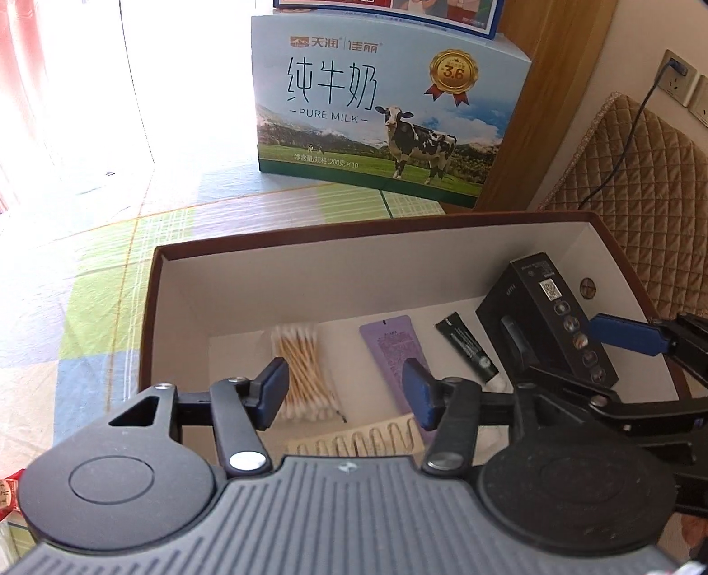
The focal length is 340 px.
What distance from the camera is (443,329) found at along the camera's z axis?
0.954 feet

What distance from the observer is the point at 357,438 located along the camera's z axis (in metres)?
0.20

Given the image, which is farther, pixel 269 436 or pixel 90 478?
pixel 269 436

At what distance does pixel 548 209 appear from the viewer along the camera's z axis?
64.4cm

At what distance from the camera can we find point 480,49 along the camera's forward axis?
0.24m

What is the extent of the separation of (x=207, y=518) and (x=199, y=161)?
465 mm

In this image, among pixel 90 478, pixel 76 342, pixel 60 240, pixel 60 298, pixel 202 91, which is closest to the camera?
pixel 90 478

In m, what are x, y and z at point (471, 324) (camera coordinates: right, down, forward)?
(0.111, 0.035, 0.303)

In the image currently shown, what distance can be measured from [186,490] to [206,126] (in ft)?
1.83

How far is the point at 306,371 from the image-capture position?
24.4 cm

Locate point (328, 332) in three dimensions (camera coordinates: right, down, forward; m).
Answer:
(-0.021, 0.038, 0.285)

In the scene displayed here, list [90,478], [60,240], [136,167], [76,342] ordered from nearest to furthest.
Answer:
[90,478] < [76,342] < [60,240] < [136,167]

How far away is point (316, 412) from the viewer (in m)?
0.23

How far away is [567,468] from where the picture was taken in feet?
0.17

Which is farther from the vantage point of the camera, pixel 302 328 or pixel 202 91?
pixel 202 91

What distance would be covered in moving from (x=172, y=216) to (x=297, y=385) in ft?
0.84

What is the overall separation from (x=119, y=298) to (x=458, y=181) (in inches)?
15.53

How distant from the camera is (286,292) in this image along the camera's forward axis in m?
0.24

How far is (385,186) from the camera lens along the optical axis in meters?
0.39

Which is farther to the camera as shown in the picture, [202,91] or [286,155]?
[202,91]

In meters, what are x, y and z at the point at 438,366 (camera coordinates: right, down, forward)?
(0.072, 0.068, 0.278)

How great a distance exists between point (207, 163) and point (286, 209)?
152 mm

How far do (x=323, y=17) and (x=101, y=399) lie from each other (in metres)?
0.40
